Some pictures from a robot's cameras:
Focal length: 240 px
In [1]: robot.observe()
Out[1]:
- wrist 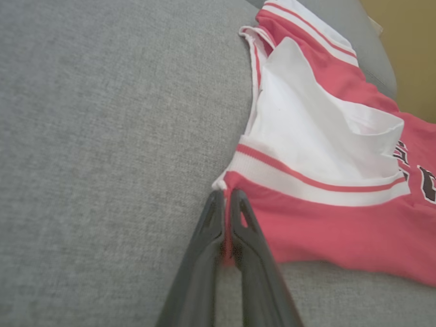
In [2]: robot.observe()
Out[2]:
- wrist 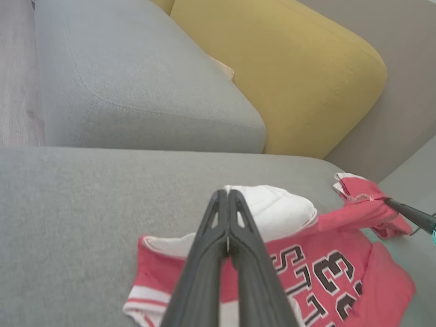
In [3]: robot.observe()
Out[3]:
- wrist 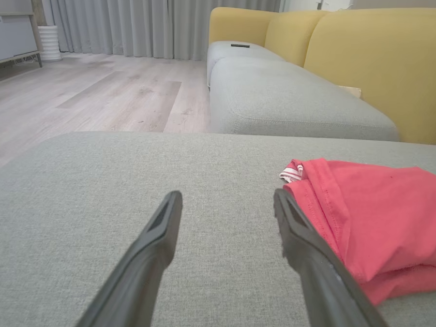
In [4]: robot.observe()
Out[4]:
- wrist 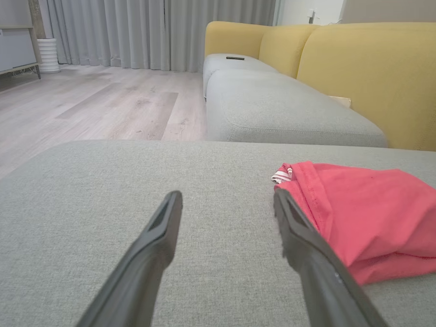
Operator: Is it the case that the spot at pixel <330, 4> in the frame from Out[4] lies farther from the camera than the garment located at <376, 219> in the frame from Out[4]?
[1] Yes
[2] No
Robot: 1
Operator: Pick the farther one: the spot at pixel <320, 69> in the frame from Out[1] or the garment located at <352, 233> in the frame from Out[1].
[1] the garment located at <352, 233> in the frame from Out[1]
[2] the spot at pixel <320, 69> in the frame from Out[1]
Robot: 2
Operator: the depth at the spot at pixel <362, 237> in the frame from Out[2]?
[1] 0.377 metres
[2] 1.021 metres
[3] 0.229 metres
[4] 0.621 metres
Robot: 1
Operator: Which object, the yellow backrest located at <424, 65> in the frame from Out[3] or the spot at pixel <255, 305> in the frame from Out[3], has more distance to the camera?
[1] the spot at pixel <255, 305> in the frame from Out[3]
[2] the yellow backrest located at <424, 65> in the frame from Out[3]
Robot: 2
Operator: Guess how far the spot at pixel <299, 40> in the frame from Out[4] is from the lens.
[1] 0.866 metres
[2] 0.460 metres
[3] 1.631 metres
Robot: 3
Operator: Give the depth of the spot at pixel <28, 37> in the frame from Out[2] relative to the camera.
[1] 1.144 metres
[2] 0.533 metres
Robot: 1
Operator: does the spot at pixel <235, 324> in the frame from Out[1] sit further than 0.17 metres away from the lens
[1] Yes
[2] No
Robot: 2
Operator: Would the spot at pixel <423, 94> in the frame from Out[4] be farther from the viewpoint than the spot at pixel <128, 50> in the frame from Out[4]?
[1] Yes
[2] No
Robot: 2
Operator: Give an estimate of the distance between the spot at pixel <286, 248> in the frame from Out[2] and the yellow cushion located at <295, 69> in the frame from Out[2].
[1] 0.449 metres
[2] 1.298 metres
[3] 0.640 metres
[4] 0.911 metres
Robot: 3
